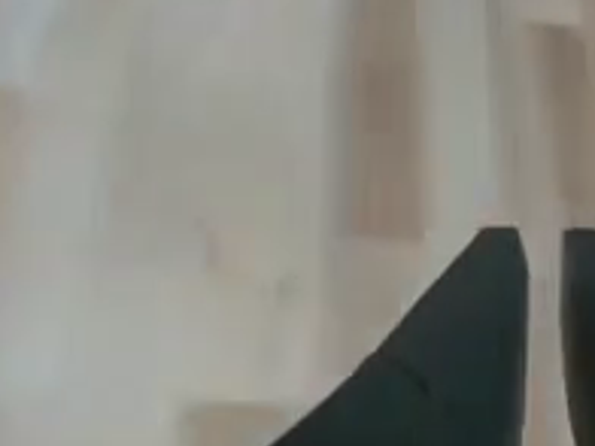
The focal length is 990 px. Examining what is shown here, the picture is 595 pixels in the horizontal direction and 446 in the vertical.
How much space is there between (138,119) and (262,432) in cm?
15.7

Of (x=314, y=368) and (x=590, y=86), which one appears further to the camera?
(x=590, y=86)

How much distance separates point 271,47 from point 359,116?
60mm

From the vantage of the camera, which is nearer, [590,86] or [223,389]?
[223,389]

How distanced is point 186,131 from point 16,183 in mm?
72

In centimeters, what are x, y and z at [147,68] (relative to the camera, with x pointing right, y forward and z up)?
(-6.7, 46.4, 7.2)

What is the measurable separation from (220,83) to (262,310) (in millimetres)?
122

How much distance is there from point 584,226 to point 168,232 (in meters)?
0.174

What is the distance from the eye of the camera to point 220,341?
383mm

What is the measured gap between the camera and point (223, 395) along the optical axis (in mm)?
370

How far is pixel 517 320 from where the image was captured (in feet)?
0.271

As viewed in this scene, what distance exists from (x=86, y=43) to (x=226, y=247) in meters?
0.133

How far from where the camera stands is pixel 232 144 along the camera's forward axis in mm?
439

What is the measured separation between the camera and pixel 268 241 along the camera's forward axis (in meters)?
0.409

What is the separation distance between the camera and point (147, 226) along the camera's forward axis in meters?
0.414

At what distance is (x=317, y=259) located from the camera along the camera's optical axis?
15.91 inches

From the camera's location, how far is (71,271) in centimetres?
40.1

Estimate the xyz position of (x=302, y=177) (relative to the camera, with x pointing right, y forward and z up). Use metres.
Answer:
(0.003, 0.429, 0.020)

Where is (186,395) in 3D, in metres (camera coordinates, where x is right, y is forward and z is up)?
(-0.037, 0.370, -0.060)

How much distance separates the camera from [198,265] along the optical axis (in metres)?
0.403
